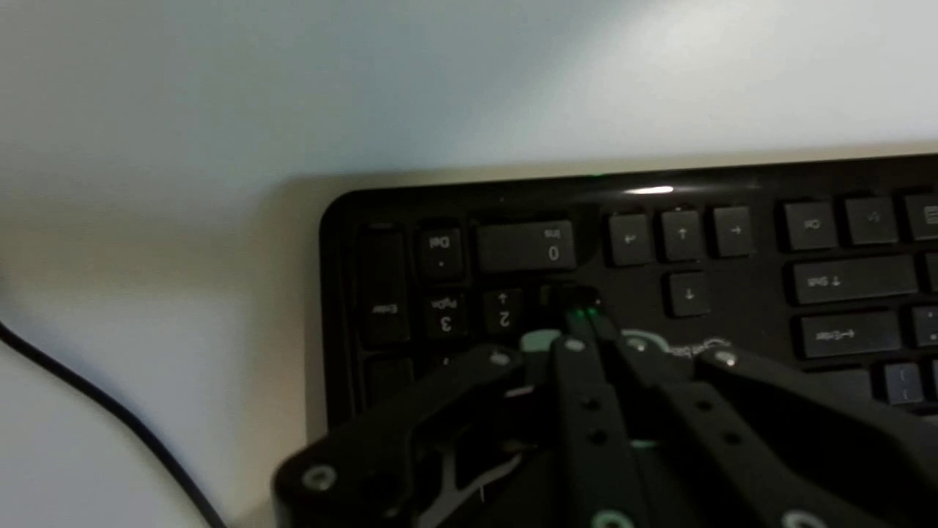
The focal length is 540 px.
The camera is nineteen centimetres above the table.
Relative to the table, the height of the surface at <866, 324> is two centimetres.
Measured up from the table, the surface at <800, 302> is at two centimetres.
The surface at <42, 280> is zero centimetres above the table.
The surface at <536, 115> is zero centimetres above the table.
